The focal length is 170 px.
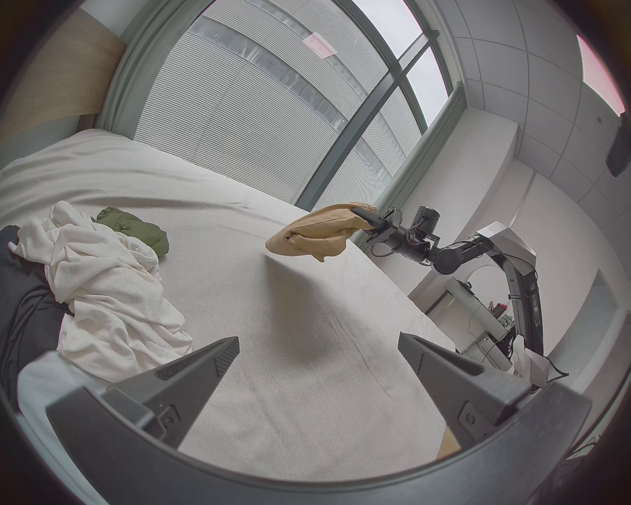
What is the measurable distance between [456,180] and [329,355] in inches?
90.24

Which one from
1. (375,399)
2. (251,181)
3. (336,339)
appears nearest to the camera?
(375,399)

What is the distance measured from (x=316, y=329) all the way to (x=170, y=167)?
83.6cm

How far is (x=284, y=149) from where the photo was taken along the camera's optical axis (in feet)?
3.74

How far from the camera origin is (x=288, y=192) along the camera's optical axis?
54.18 inches

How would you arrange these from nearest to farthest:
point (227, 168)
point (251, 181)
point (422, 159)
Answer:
1. point (227, 168)
2. point (251, 181)
3. point (422, 159)

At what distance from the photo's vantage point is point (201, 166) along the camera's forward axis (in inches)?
35.50

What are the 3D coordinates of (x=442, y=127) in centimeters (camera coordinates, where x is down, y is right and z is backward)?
(-147.1, 149.9, -141.0)

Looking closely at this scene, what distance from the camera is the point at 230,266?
350 mm

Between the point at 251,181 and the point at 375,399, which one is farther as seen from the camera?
the point at 251,181

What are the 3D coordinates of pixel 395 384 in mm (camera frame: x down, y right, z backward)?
(310, 191, -316)

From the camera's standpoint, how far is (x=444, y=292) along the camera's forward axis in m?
1.94

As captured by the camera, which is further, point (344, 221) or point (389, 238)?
point (389, 238)

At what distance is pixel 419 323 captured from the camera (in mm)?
744

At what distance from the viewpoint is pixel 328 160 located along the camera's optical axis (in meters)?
1.33

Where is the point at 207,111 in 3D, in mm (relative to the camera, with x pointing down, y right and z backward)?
(-832, -631, -723)

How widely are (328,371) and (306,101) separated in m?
1.48

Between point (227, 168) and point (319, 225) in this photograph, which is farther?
point (227, 168)

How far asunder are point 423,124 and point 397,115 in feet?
1.91

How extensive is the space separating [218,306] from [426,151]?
2.31 metres

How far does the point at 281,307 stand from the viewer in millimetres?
346

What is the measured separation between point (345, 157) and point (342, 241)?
127.5cm

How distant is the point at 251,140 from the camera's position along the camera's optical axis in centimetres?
97.8
